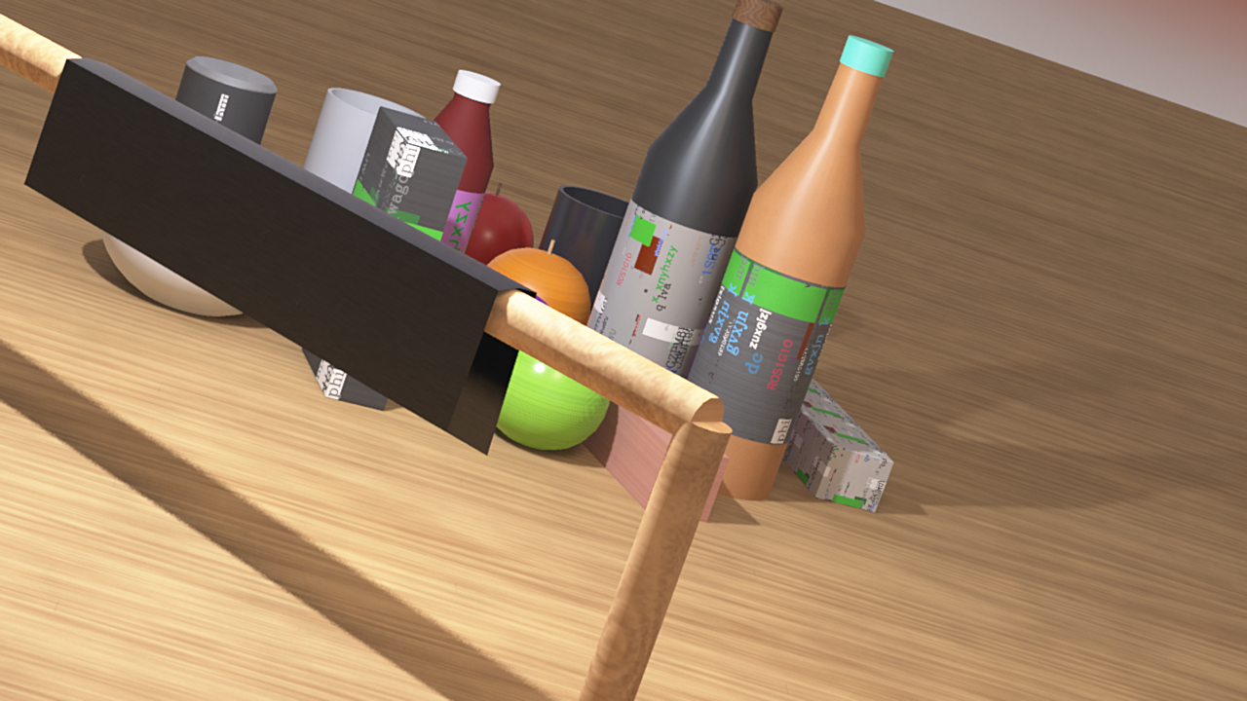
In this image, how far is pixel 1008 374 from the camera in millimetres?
2427

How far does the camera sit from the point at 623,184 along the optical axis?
8.878 feet

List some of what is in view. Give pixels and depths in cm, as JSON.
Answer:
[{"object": "box", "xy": [836, 454], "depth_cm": 177.6}]

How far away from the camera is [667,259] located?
5.660 ft

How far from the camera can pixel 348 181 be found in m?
1.95

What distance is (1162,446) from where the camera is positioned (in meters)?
2.35

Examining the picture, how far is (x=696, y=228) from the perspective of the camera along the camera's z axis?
1721mm

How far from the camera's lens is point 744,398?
1.70 m

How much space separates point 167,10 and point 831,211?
130.0 centimetres

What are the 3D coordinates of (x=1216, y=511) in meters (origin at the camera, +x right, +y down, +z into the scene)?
(0.482, 0.131, 2.164)

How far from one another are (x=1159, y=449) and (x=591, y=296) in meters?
0.65

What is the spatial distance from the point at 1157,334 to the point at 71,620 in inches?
77.25

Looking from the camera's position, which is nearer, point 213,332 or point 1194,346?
point 213,332

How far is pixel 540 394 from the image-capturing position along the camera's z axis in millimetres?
1630

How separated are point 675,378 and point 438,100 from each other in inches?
67.18

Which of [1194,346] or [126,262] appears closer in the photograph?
[126,262]

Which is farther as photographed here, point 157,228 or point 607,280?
point 607,280

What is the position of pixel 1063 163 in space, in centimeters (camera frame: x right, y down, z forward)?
(70.9, -30.2, 429.1)
